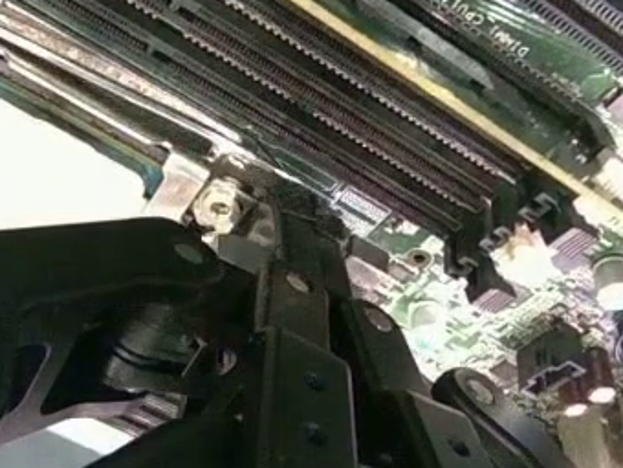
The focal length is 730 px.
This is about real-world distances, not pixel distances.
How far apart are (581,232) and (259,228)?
60 millimetres

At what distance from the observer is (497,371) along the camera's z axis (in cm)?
18.8

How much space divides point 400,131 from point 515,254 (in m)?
0.03

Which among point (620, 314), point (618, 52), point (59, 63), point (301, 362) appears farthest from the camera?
point (620, 314)

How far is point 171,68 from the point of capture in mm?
138

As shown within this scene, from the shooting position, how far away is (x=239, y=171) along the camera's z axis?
6.03 inches

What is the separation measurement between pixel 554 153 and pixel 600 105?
1.3 cm

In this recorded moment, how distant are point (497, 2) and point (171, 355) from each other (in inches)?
3.08

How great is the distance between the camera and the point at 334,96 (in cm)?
13.6

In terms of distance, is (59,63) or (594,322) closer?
(59,63)

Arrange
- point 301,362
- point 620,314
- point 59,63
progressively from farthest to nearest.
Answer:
point 620,314
point 59,63
point 301,362

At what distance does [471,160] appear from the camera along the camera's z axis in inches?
5.58

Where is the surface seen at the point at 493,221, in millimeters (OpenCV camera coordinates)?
(35, -2, 145)

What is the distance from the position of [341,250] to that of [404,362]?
0.120ft

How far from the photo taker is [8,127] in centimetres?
14.4

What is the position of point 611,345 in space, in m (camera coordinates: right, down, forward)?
(0.070, 0.026, 0.176)

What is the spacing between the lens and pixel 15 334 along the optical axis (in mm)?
76

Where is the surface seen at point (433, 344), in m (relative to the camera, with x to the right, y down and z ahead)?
(0.030, 0.027, 0.184)

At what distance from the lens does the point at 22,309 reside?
80 mm

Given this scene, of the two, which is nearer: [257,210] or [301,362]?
[301,362]

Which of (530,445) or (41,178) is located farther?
(41,178)

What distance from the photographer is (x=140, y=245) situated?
107 millimetres
